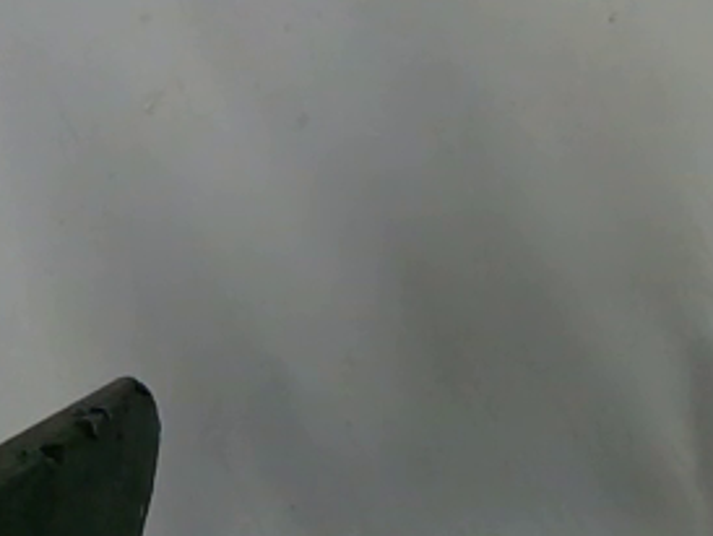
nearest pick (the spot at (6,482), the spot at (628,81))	the spot at (6,482)
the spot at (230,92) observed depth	244 millimetres
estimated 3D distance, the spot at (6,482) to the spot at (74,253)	148 millimetres
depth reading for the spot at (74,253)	250 millimetres
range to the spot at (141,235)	246 millimetres
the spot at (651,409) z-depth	212 millimetres
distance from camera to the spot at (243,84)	243 millimetres
